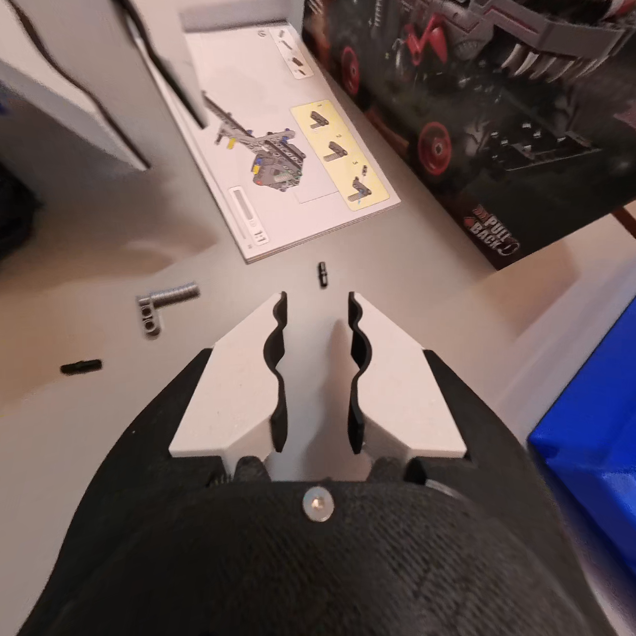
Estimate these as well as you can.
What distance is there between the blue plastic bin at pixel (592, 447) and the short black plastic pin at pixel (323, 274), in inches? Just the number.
6.7

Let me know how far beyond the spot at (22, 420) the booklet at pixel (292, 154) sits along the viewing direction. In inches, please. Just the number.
2.8

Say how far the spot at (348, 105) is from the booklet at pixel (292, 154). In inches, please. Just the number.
3.1

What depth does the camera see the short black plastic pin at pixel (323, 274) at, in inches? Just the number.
6.9

